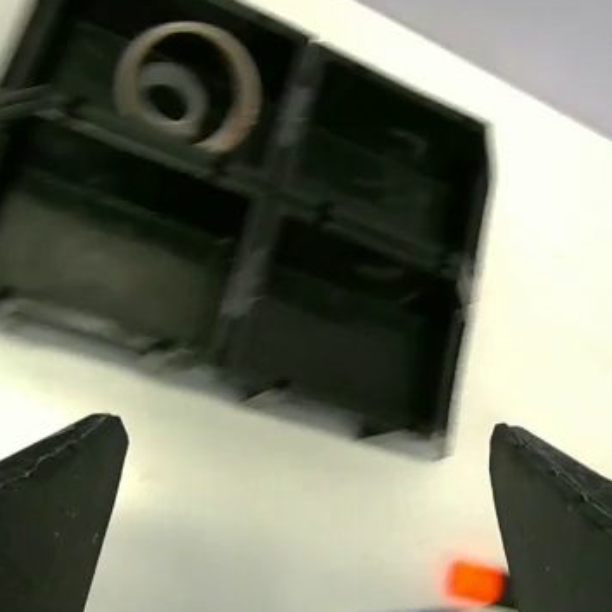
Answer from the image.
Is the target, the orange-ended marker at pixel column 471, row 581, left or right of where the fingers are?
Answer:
It's right for the orange-ended marker at pixel column 471, row 581.
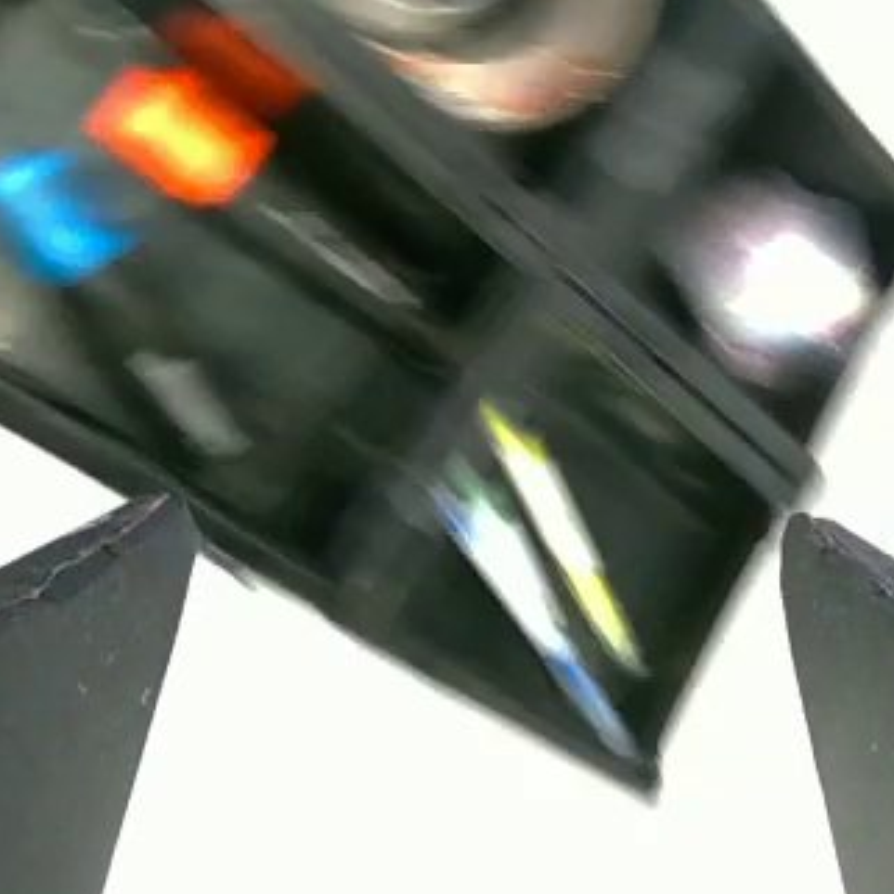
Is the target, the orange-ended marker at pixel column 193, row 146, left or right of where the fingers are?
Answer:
It's left for the orange-ended marker at pixel column 193, row 146.
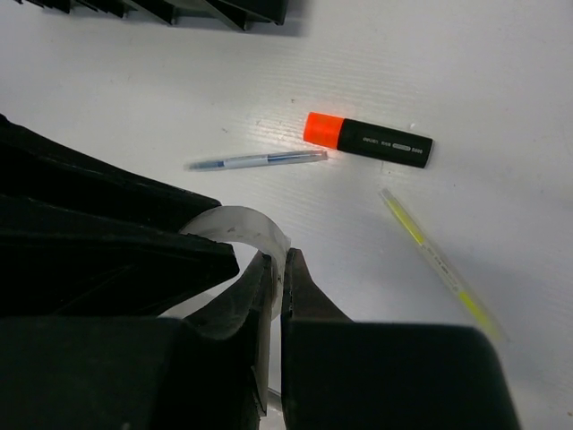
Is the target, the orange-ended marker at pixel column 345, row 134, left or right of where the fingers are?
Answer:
It's right for the orange-ended marker at pixel column 345, row 134.
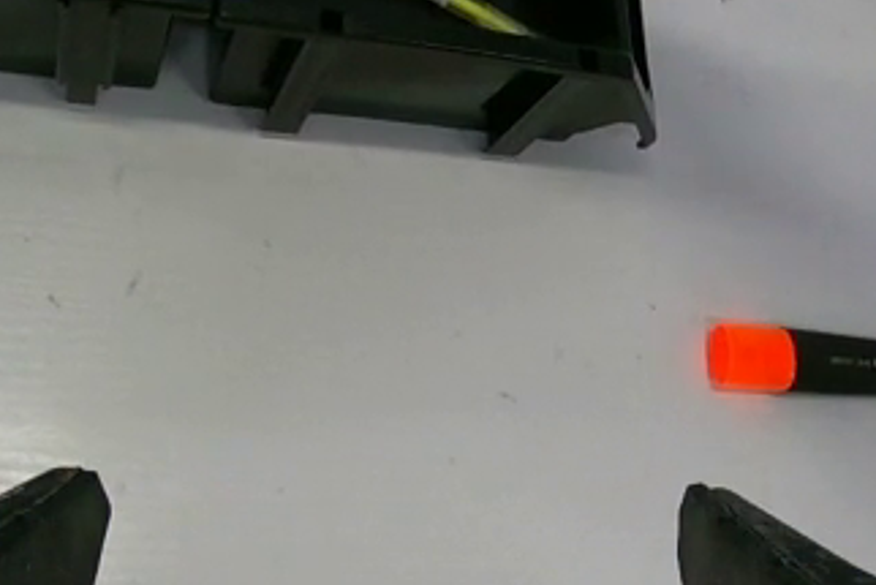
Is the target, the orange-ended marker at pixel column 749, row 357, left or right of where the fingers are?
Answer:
It's right for the orange-ended marker at pixel column 749, row 357.
